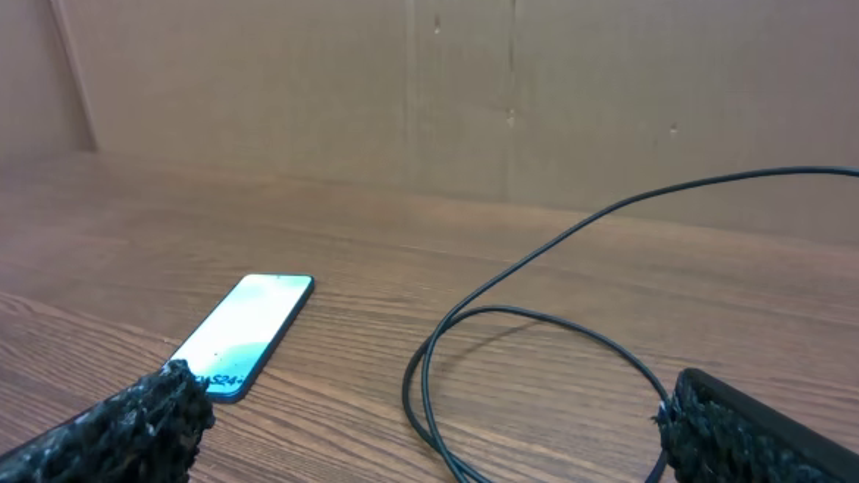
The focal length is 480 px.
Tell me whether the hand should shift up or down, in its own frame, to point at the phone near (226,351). Shift down.
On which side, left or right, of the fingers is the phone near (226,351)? Left, I think.
